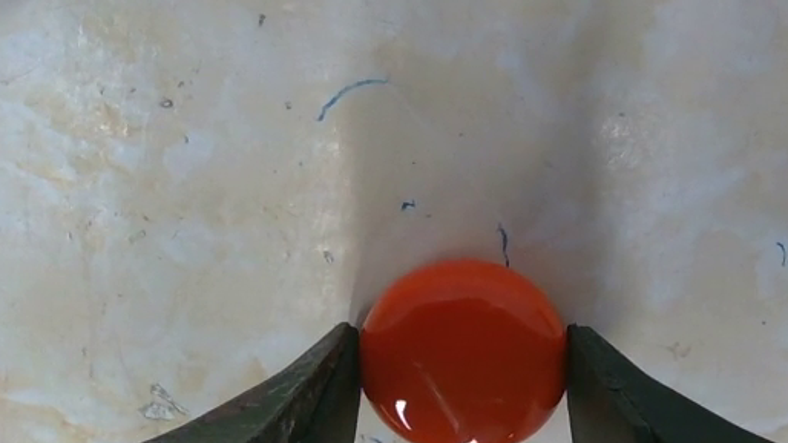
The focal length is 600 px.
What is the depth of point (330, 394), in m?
0.110
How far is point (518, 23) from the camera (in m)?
0.125
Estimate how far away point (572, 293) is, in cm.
14.8
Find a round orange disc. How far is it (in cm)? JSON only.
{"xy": [463, 339], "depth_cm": 13.0}
